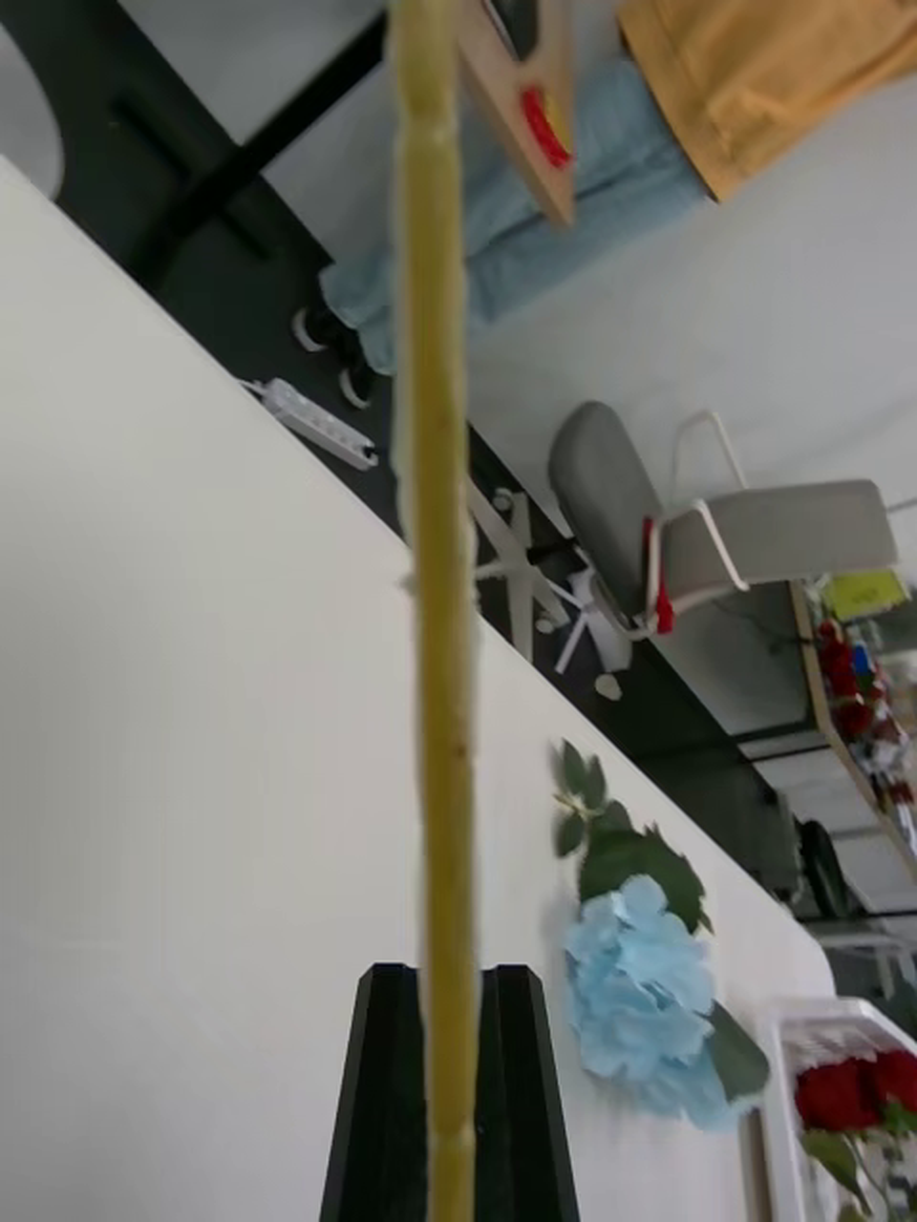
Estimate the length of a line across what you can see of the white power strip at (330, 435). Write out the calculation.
Actual size ≈ 34.7 cm
Edges: (253, 382), (376, 467)
Size in pixels = √((376 - 253)² + (467 - 382)²) = 150 px
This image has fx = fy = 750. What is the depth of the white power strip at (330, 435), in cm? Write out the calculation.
Depth = focal length × actual size / size in pixels = 750 × 34.7 / 150 = 173.5 cm
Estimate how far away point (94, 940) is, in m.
0.273
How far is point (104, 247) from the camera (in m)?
1.330
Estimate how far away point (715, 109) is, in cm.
136.2
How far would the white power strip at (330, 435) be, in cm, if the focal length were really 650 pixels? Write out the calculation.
Depth = focal length × actual size / size in pixels = 650 × 34.7 / 150 = 150.4 cm
